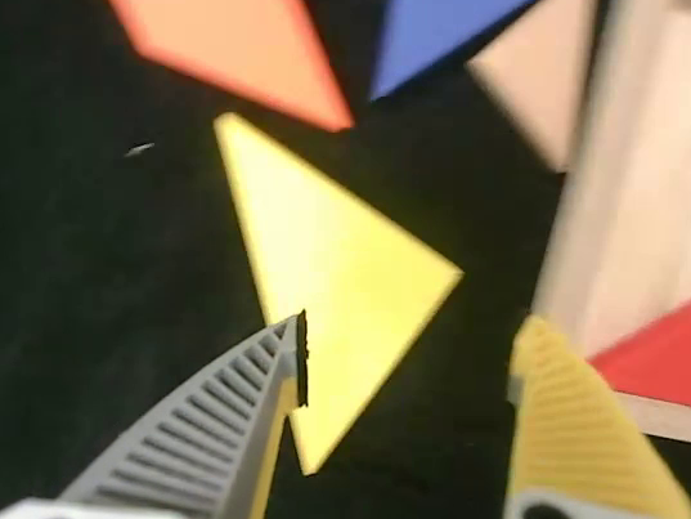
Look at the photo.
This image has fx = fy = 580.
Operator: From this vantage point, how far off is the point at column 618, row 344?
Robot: around 6.2 inches
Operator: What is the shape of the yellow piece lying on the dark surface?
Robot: The yellow piece is a triangle.
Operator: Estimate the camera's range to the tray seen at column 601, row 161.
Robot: around 5.6 inches
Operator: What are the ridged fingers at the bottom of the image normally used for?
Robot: They are normally used for grasping and holding objects.
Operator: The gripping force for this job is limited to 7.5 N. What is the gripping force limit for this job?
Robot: 7.5 N
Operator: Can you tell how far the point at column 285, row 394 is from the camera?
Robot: around 4.4 inches
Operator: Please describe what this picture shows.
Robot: The picture shows several flat, coloured geometric pieces on a dark surface beside a pale wooden frame or tray, with two ridged gripper fingers in the foreground.
